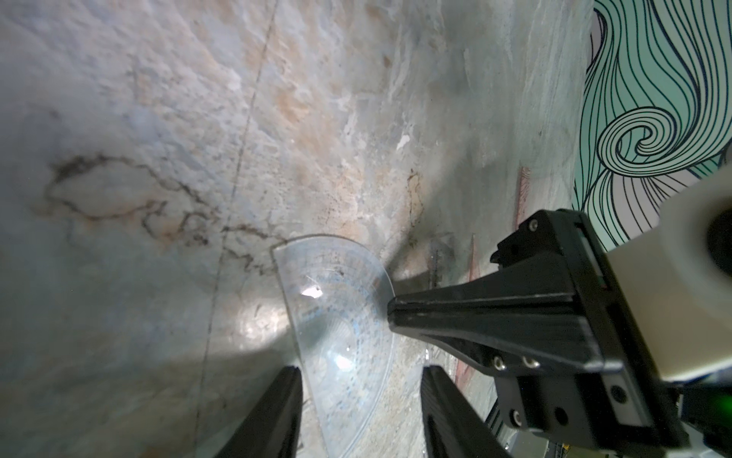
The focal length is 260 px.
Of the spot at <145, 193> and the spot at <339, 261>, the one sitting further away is the spot at <339, 261>.
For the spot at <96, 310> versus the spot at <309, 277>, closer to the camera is the spot at <96, 310>.
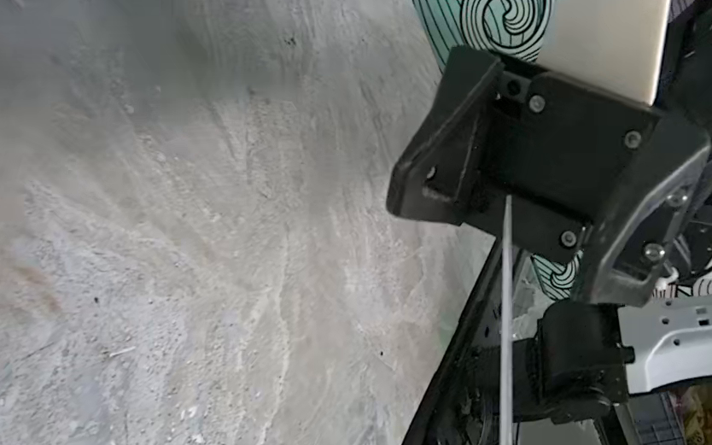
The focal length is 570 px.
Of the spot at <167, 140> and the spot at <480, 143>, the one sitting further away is the spot at <167, 140>.
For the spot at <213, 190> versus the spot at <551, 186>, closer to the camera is the spot at <551, 186>.
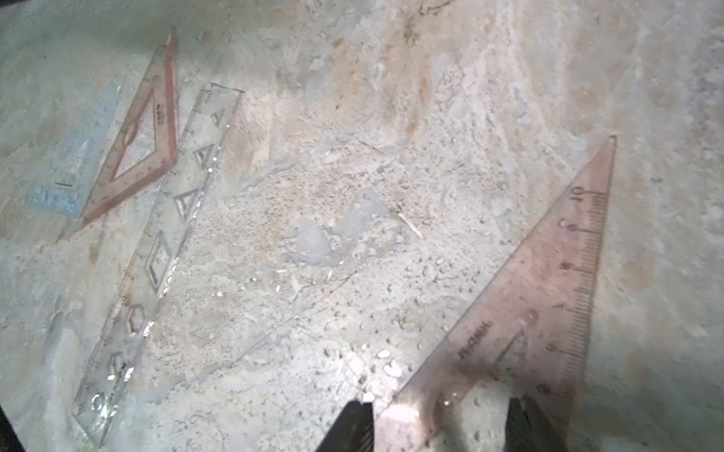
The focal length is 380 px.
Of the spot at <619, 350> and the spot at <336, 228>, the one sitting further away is the spot at <336, 228>.
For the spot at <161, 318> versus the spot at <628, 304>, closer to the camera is the spot at <628, 304>.
